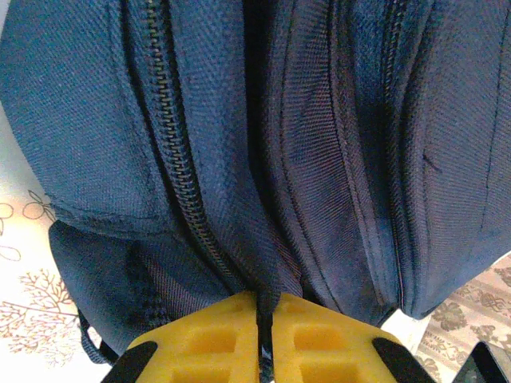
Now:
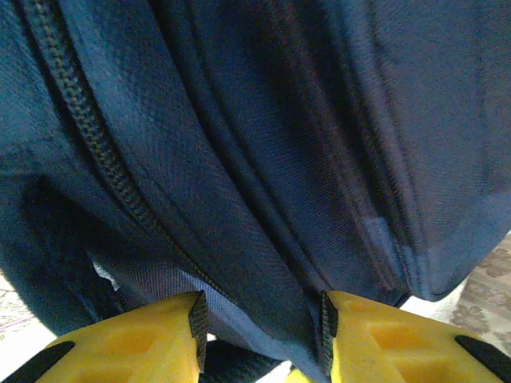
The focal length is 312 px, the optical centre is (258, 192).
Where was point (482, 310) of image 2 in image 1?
[460, 306]
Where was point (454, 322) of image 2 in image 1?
[435, 318]
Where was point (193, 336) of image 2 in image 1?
on the gripper
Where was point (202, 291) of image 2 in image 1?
on the gripper
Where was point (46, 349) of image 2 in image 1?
on the gripper
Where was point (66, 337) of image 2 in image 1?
on the gripper
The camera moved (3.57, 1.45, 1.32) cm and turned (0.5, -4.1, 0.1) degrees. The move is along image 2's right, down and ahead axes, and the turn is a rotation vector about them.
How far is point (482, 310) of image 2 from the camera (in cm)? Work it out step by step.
Match in image 1: (460, 306)
Lens distortion: small
With the camera's turn undone = (460, 306) rotated by (-0.5, 4.1, -0.1) degrees = (494, 315)
Shift in x = 494 − 482 = 12 px
Pixels from centre = 494 − 258 = 236 px
Depth = (focal length × move right − pixels from centre × move ahead) / shift = (312 × 3.57 − 236 × 1.32) / 12 = (1113.84 − 311.52) / 12 = 802.32 / 12 = 66.9 cm
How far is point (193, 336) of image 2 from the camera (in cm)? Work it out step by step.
Match in image 1: it moves with the camera, so can't triangulate
Estimated depth ≈ 7.8 cm
